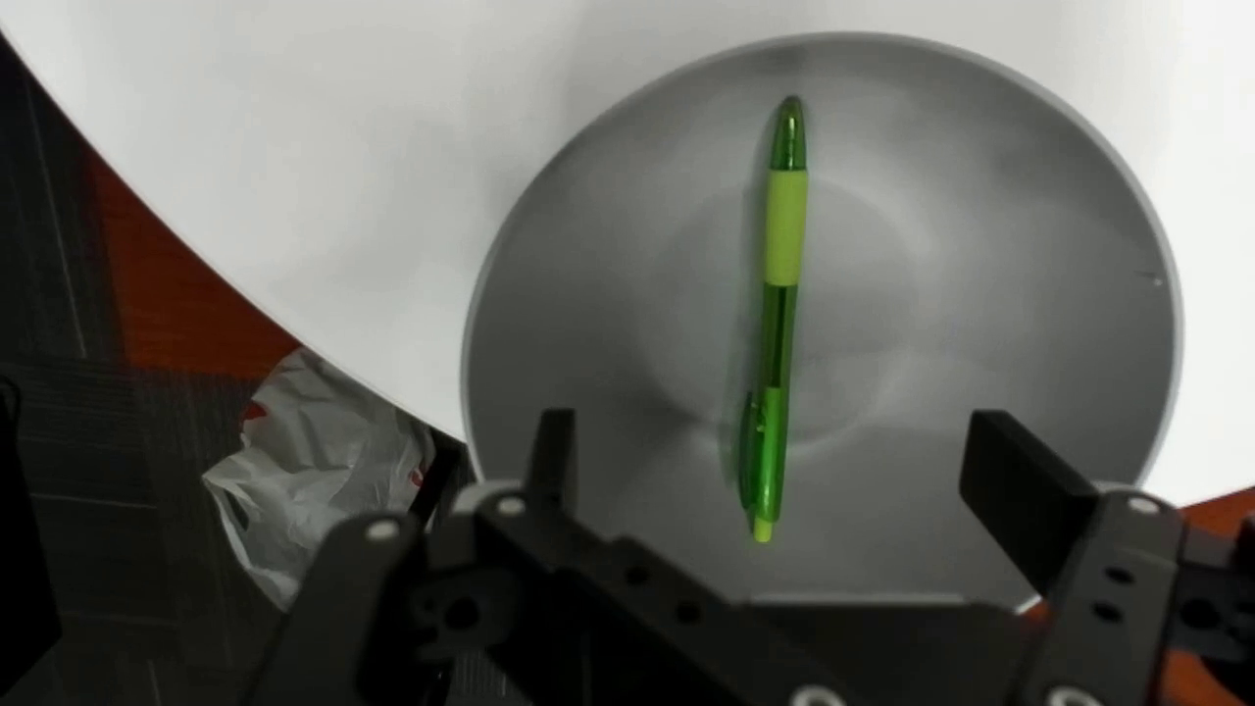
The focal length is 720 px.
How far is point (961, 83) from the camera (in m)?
0.158
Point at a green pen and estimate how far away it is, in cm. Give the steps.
Pixel: (765, 423)
Edges: (755, 538), (792, 96)
Size in pixels = sqrt((792 - 755)^2 + (538 - 96)^2) = 444 px
True size ≈ 13.3 cm
Depth = focal length * true size / size in pixels = 720 * 13.3 / 444 = 21.6 cm
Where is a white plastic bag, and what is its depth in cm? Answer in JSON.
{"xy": [328, 464], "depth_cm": 84.5}
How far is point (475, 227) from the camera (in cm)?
22.3
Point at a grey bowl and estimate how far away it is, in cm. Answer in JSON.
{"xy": [986, 300], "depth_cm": 21.4}
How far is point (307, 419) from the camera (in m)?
0.872
